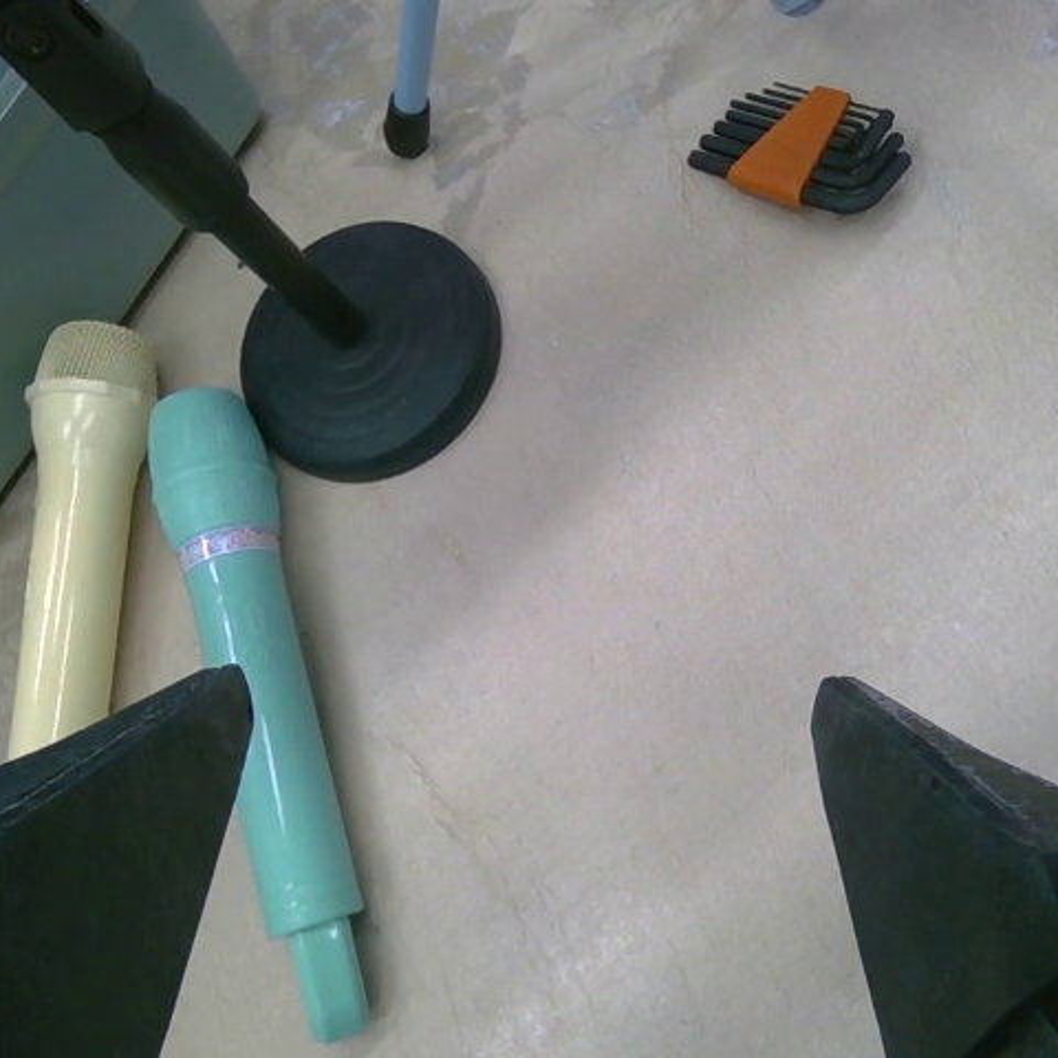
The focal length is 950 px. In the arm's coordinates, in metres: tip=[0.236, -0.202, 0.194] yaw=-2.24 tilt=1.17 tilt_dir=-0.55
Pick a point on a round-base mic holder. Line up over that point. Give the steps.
Round-base mic holder: at (366, 406)
Where the gripper would land: (701, 772)
Offset right in the image ≈ -0.119 m
Offset up in the image ≈ 0.136 m
Image right, in the arm's axes = (cos(yaw), sin(yaw)) = (cos(-2.24), sin(-2.24)) = (-0.620, -0.784)
Image up, in the arm's axes = (-sin(yaw), cos(yaw)) = (0.784, -0.620)
Move = offset right * image right + offset up * image up = -0.119 * (-0.620, -0.784) + 0.136 * (0.784, -0.620) = (0.180, 0.009) m
Goal = tip + move = (0.236, -0.202) + (0.180, 0.009) = (0.416, -0.193) m
Distance to move = sqrt(0.180^2 + 0.009^2) = 0.180 m
Lined up to begin with (within 0.02 m)? 0.180 >= 0.02, so no
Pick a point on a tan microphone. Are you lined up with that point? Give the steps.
Tan microphone: at (93, 386)
Where the gripper would land: (701, 772)
Offset right in the image ≈ -0.223 m
Offset up in the image ≈ 0.145 m
Image right, in the arm's axes = (cos(yaw), sin(yaw)) = (cos(-2.24), sin(-2.24)) = (-0.620, -0.784)
Image up, in the arm's axes = (-sin(yaw), cos(yaw)) = (0.784, -0.620)
Move = offset right * image right + offset up * image up = -0.223 * (-0.620, -0.784) + 0.145 * (0.784, -0.620) = (0.252, 0.085) m
Goal = tip + move = (0.236, -0.202) + (0.252, 0.085) = (0.488, -0.117) m
Distance to move = sqrt(0.252^2 + 0.085^2) = 0.266 m
Lined up (within 0.02 m)? 0.266 >= 0.02, so no
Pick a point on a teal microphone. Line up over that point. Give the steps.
Teal microphone: at (210, 468)
Where the gripper would land: (701, 772)
Offset right in the image ≈ -0.170 m
Offset up in the image ≈ 0.108 m
Image right, in the arm's axes = (cos(yaw), sin(yaw)) = (cos(-2.24), sin(-2.24)) = (-0.620, -0.784)
Image up, in the arm's axes = (-sin(yaw), cos(yaw)) = (0.784, -0.620)
Move = offset right * image right + offset up * image up = -0.170 * (-0.620, -0.784) + 0.108 * (0.784, -0.620) = (0.190, 0.066) m
Goal = tip + move = (0.236, -0.202) + (0.190, 0.066) = (0.426, -0.136) m
Distance to move = sqrt(0.190^2 + 0.066^2) = 0.201 m
Lined up to begin with (within 0.02 m)? 0.201 >= 0.02, so no
